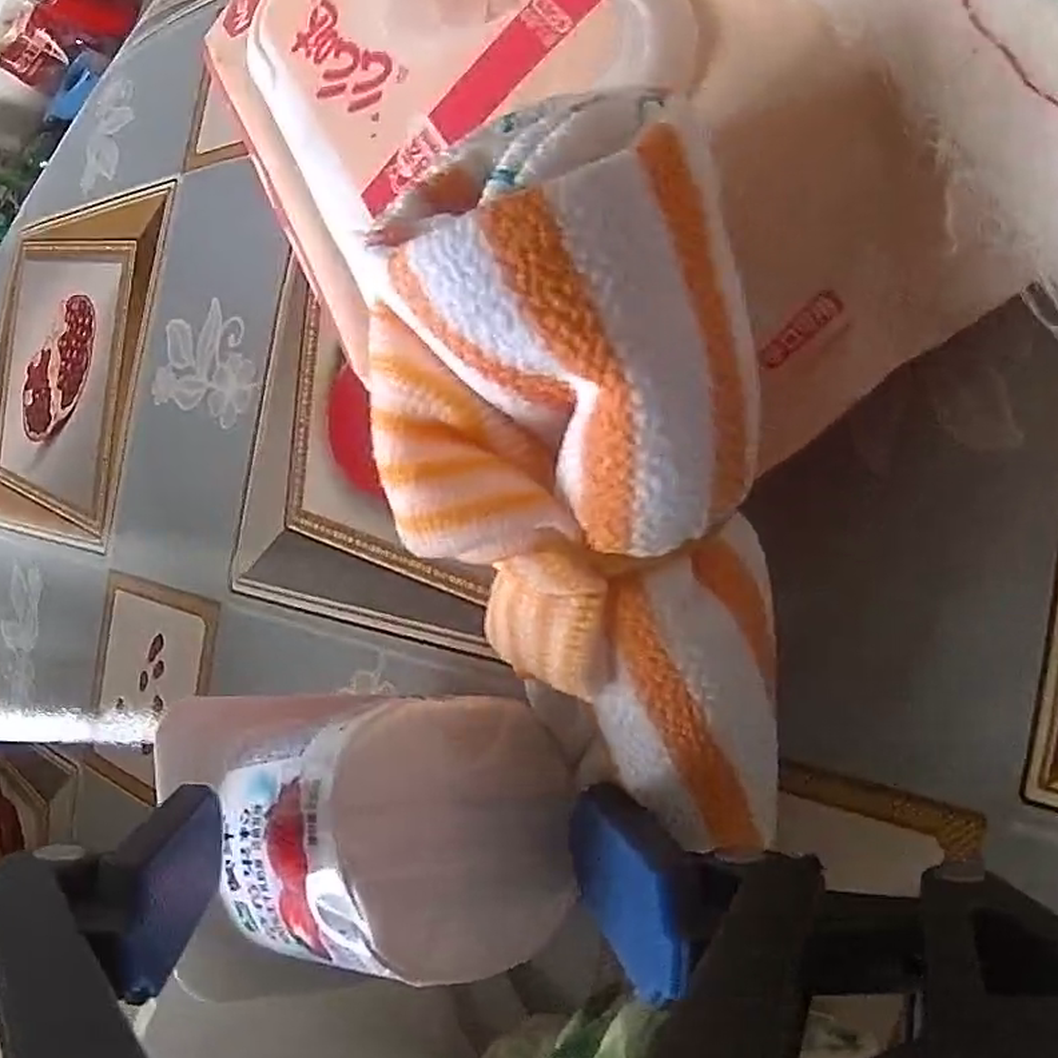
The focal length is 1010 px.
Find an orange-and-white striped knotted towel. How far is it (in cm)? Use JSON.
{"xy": [563, 377], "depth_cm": 11.3}
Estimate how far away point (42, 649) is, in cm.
36.4
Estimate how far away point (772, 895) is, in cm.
8.6
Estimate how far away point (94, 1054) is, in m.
0.062
